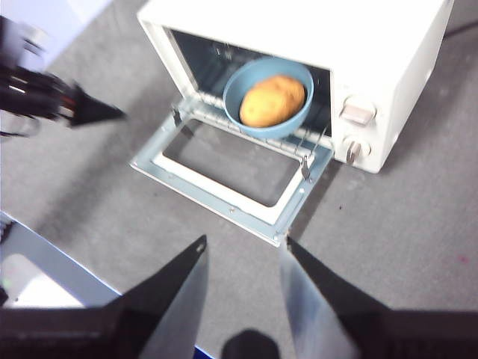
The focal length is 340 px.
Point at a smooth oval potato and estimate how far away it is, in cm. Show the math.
Pixel: (273, 100)
Opposite edges: (239, 116), (304, 87)
Size in pixels = sqrt((304 - 239)^2 + (116 - 87)^2) = 71 px
Actual size: about 9.3 cm
Distance from the camera = focal length * actual size / size in pixels = 340 * 9.3 / 71 = 44.5 cm
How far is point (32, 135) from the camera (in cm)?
72.0
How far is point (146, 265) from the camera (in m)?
0.513
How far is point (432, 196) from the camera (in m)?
0.464
